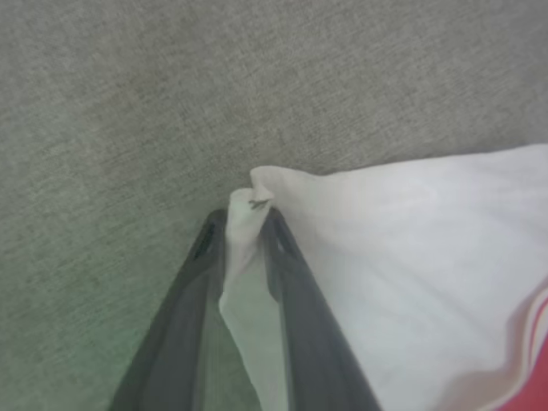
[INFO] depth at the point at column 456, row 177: 0.104 meters
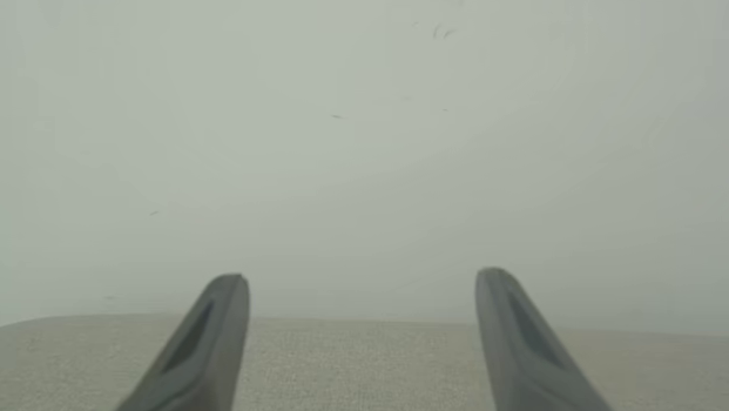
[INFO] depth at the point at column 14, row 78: 0.631 meters
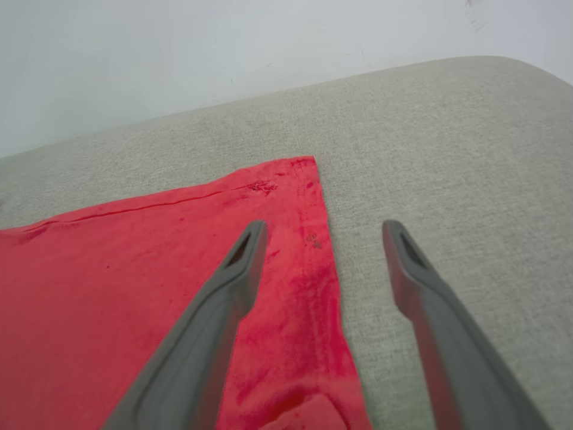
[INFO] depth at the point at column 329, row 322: 0.141 meters
